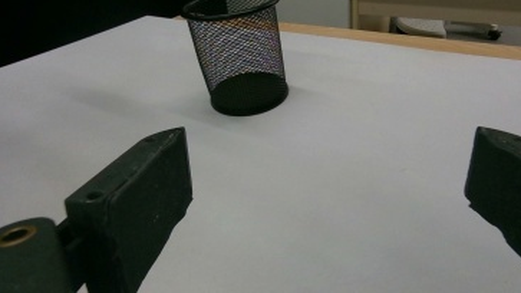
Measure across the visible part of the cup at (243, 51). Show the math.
Physical span ~ 7.7 cm
Edges: (196, 56), (281, 48)
Apparent span = sqrt((281 - 196)**2 + (56 - 48)**2) = 85 px
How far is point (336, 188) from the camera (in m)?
0.216
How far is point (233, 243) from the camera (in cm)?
18.7
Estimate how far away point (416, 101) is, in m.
0.296
